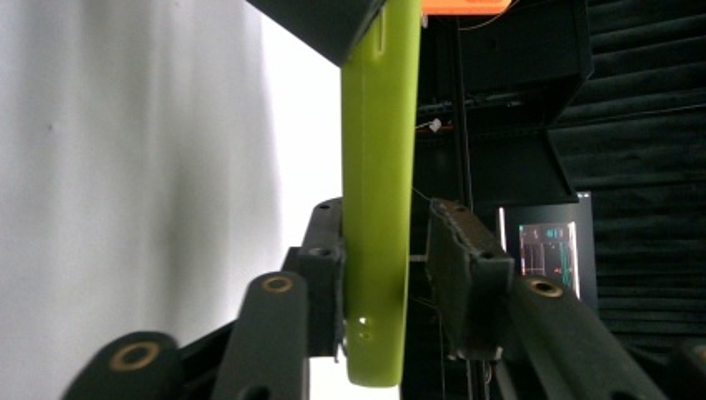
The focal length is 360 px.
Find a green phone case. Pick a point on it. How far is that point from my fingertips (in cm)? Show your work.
Where the fingertips would meet: pixel (381, 227), depth ≈ 11.2 cm
Green phone case: pixel (380, 69), depth ≈ 7.6 cm
Ahead = object depth - fingertip depth = 7.6 - 11.2 = -3.6 cm
Right of the fingertips ≈ -0.3 cm
Down from the fingertips ≈ -3.6 cm
Straight-line distance = sqrt(ahead^2 + right^2 + down^2) = sqrt((-3.6)^2 + (-0.3)^2 + (-3.6)^2) = 5.1 cm
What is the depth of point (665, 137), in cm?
182.6
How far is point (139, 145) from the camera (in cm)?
11.8
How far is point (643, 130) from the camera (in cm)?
184.4
